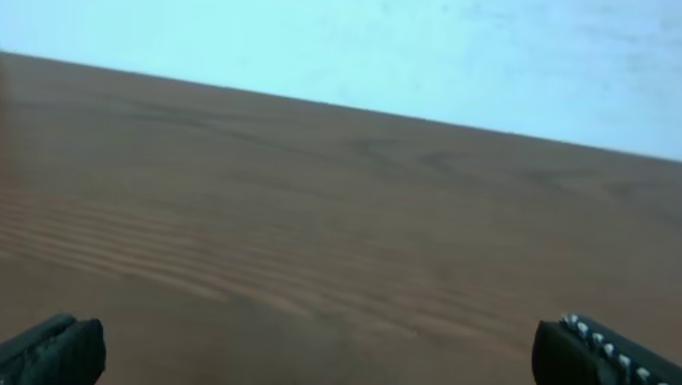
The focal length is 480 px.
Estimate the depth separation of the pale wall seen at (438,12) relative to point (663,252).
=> around 10.0 cm
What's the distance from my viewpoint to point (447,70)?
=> around 58.6 cm
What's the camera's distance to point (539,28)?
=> around 54.8 cm
